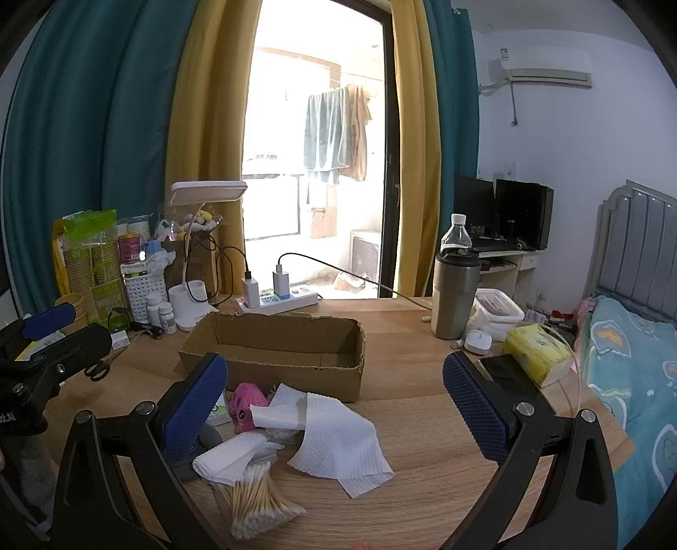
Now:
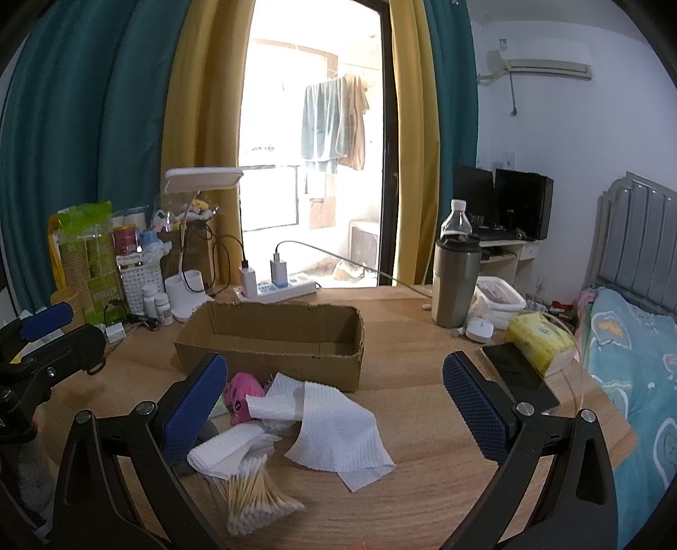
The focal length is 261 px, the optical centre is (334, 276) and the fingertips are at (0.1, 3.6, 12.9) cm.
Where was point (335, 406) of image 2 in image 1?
[336, 416]
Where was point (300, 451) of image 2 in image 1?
[302, 459]
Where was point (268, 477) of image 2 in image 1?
[271, 483]
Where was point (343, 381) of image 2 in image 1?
[344, 392]
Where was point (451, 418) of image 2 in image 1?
[449, 427]
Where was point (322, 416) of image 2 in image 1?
[324, 426]
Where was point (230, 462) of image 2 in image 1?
[235, 469]
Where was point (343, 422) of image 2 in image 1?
[344, 431]
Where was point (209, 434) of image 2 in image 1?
[214, 441]
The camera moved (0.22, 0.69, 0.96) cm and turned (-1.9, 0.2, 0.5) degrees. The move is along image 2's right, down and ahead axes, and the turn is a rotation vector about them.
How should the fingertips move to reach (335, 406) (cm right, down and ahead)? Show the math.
In image 1: (336, 416)
Lens distortion: too large to triangulate
Estimated depth ≈ 23.2 cm
Right of the camera ≈ 0.1 cm
Down from the camera ≈ 12.6 cm
Offset = (right, down, depth) − fingertips = (0.1, 12.6, 23.2) − (0.1, 3.6, 12.9) = (0.0, 9.0, 10.3) cm
Between the fingers? no
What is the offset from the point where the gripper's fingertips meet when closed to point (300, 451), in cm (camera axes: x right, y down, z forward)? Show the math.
In image 1: (302, 459)
Lens distortion: too large to triangulate
Estimated depth ≈ 19.7 cm
Right of the camera ≈ -3.1 cm
Down from the camera ≈ 15.8 cm
Offset = (right, down, depth) − fingertips = (-3.1, 15.8, 19.7) − (0.1, 3.6, 12.9) = (-3.2, 12.2, 6.8) cm
Between the fingers? no
